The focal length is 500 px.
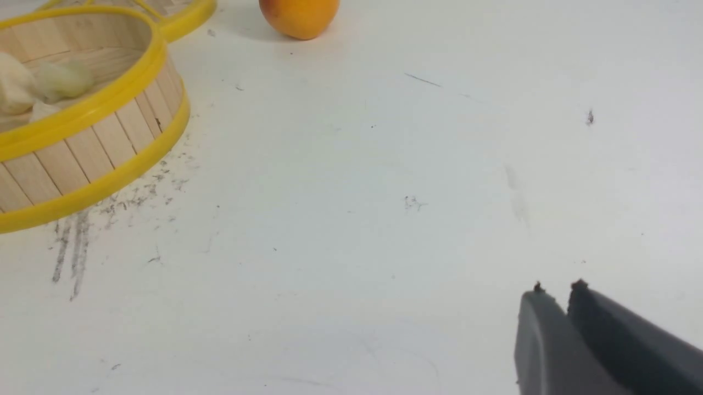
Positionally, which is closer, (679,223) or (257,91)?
(679,223)

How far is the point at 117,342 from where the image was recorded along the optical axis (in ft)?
0.87

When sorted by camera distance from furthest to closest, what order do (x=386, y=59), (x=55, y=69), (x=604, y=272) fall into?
(x=386, y=59)
(x=55, y=69)
(x=604, y=272)

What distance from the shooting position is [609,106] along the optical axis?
0.36 metres

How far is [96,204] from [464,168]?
255 mm

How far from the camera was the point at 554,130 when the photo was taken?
1.150 feet

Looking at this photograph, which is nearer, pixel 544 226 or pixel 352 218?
pixel 544 226

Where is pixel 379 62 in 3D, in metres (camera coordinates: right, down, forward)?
(0.016, -0.130, 0.449)

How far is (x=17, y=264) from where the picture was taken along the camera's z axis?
315 millimetres

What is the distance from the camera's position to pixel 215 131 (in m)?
0.40

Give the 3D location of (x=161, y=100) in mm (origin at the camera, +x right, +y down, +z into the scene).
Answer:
(-149, -80, 373)

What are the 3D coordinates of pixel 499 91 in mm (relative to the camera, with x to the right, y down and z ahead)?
(109, -91, 393)

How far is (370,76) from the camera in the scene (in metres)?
0.43

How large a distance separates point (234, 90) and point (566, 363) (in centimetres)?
41.1

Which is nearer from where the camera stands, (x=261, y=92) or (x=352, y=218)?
(x=352, y=218)

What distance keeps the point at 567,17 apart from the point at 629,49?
77 millimetres

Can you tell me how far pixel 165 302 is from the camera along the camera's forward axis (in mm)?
279

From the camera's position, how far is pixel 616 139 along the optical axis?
0.34m

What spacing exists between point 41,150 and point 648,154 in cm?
38.5

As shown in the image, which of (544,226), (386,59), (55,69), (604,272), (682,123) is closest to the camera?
(604,272)

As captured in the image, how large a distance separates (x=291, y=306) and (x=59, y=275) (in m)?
0.15

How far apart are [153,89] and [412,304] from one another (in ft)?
0.81

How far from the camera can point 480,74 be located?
41.5 cm
